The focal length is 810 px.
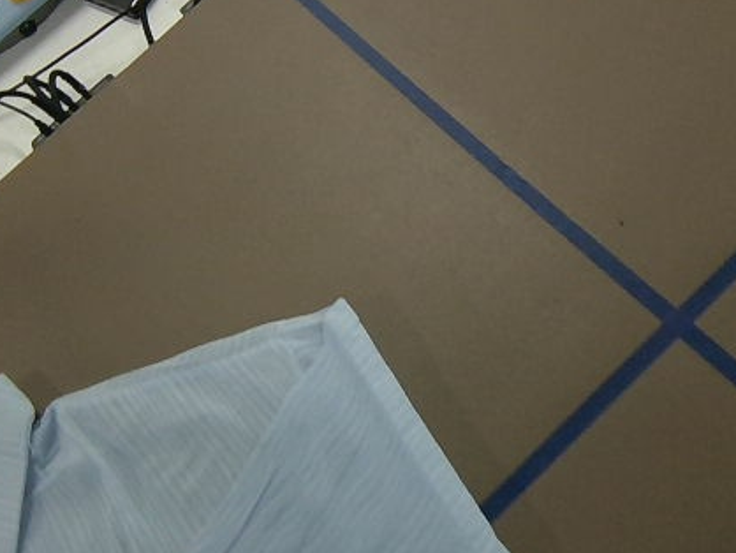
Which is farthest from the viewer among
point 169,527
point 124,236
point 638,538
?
point 124,236

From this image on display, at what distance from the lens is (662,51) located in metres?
0.461

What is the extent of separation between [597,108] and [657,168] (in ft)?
0.171

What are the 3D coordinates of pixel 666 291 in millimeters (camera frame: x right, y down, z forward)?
(151, 8, 407)

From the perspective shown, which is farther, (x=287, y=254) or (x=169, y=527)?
(x=287, y=254)

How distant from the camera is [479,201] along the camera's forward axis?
45.8cm

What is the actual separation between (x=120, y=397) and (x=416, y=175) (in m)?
0.213

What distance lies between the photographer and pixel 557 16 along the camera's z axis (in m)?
0.492

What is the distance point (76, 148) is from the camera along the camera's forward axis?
56.6 cm

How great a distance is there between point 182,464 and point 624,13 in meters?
0.365

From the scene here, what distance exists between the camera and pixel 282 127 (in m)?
0.521

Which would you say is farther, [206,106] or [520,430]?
[206,106]

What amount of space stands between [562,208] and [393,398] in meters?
0.138

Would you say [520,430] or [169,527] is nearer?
[520,430]

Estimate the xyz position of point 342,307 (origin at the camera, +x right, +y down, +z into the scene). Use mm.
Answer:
(-14, 17, 444)

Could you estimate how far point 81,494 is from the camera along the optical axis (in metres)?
0.459

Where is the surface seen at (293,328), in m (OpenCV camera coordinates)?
(-0.041, 0.028, 0.448)

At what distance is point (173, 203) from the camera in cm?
52.2

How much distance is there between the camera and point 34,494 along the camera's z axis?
0.467 meters

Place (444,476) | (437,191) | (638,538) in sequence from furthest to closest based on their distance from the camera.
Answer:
(437,191)
(444,476)
(638,538)

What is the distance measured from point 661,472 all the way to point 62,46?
0.651 meters

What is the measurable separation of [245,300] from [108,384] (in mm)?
93

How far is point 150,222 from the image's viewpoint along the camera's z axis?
521 mm
